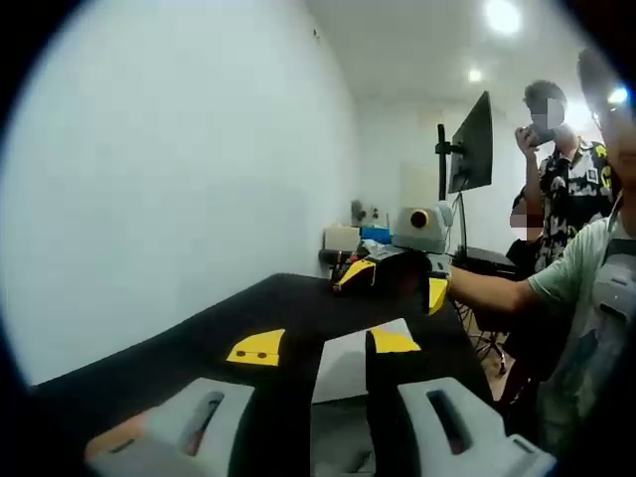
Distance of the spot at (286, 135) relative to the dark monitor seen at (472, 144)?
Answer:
~796 mm
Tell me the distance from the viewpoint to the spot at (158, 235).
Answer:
~368 mm
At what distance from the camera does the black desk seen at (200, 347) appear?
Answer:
~340 mm
